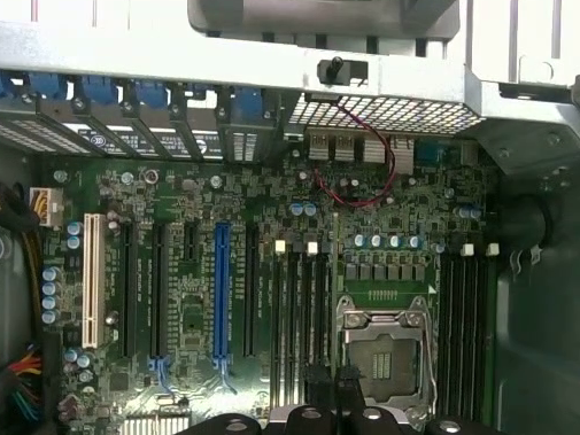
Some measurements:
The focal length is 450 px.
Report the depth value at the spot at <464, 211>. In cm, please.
32.7
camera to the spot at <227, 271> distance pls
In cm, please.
30.5
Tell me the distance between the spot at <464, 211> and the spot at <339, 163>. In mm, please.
99
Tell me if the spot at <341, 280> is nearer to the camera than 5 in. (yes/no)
no
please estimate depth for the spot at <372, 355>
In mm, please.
319
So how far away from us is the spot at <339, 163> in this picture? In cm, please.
32.4
